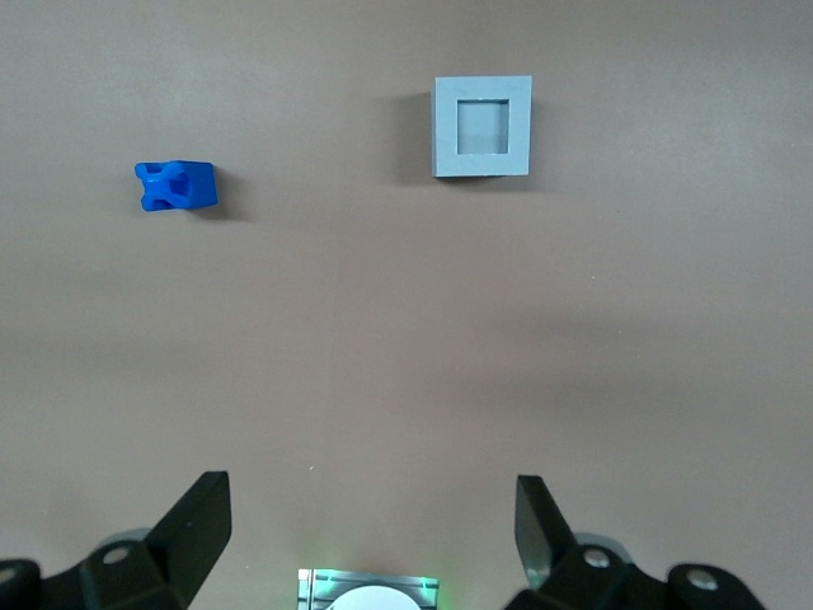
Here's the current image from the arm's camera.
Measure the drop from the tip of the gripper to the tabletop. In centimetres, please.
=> Approximately 43 centimetres
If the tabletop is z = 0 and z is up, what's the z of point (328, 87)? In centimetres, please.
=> Approximately 0 centimetres
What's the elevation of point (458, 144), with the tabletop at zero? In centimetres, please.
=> Approximately 7 centimetres
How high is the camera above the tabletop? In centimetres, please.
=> Approximately 57 centimetres
